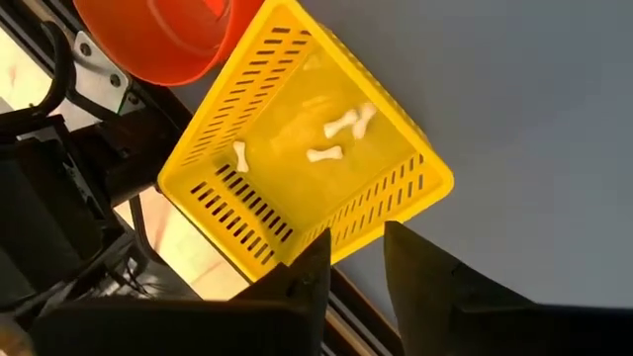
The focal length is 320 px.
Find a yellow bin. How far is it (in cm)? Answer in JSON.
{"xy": [296, 157], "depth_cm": 22.6}
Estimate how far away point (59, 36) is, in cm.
20.9
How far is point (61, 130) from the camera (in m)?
0.179
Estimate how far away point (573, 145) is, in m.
0.163
